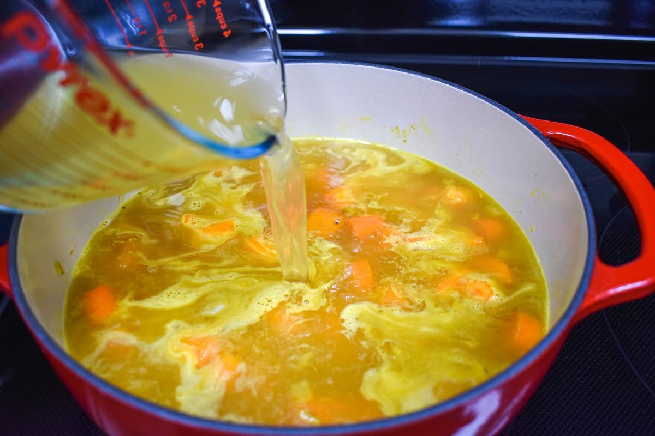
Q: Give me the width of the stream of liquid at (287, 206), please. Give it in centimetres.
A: Approximately 1.8 cm.
